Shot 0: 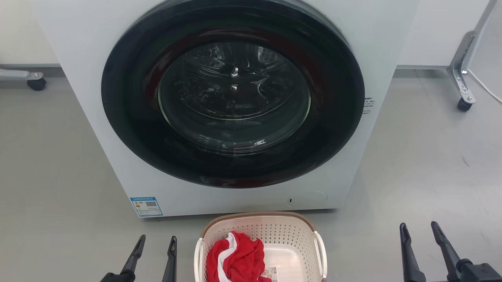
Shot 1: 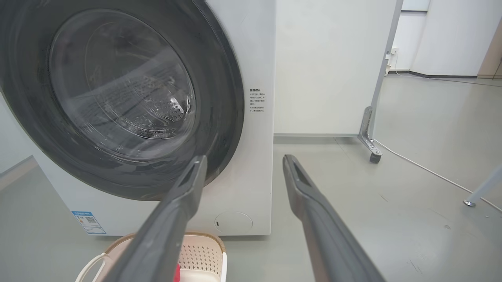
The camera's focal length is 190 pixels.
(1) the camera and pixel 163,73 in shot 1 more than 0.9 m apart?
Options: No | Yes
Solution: No
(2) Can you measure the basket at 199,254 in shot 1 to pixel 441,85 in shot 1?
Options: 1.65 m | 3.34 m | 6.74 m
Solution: 3.34 m
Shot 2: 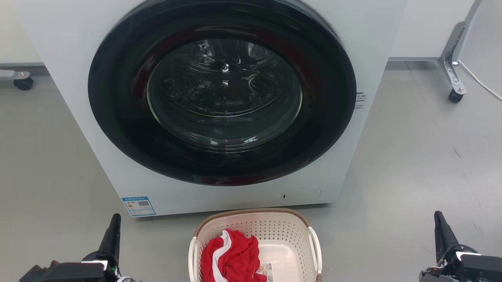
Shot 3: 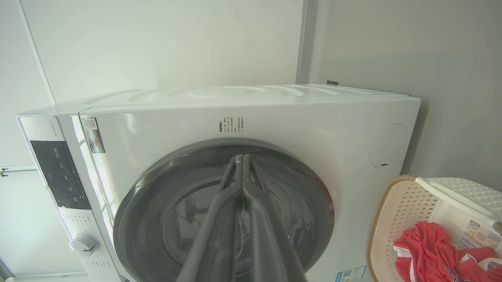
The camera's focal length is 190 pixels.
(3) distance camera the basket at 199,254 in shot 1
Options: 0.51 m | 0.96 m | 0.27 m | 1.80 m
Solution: 0.51 m
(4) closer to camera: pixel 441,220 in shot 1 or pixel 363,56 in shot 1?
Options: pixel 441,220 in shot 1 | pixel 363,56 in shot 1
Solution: pixel 441,220 in shot 1
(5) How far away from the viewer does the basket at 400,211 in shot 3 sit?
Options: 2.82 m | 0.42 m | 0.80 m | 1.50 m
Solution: 0.42 m
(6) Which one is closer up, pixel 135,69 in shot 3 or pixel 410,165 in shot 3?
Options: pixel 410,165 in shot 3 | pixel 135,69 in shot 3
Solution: pixel 410,165 in shot 3
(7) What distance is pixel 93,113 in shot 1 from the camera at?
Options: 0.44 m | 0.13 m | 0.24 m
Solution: 0.44 m
